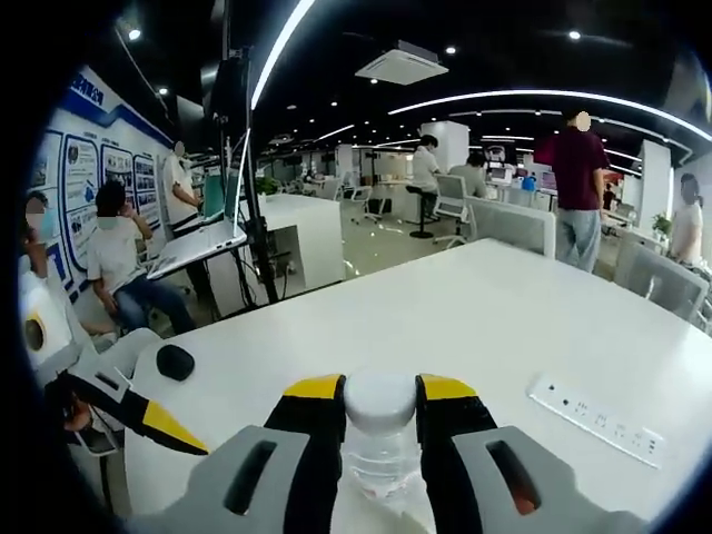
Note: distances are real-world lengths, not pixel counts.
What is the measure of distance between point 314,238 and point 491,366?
176.9 centimetres

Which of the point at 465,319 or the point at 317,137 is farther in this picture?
the point at 317,137

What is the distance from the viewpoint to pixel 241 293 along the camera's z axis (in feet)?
5.045

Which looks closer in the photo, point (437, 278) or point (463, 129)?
point (437, 278)

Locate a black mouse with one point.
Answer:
[175,361]

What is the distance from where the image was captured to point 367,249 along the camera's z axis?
3.075 meters

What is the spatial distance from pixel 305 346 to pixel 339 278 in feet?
5.978

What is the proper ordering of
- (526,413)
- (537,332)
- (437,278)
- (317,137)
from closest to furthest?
(526,413), (537,332), (437,278), (317,137)

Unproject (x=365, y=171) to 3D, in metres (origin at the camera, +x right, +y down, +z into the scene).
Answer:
(-0.248, -2.311, 5.097)

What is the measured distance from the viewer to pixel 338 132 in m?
4.931

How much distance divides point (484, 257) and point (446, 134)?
4.825m

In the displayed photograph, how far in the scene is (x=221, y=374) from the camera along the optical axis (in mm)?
293

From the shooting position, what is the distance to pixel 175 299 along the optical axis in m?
1.067

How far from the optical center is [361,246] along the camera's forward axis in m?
3.187

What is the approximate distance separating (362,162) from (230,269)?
4.435m

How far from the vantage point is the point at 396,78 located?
263.3 centimetres

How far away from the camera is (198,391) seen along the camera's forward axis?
0.253m

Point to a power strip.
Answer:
(595,419)

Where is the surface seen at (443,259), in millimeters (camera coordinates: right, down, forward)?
(203, -37, 694)
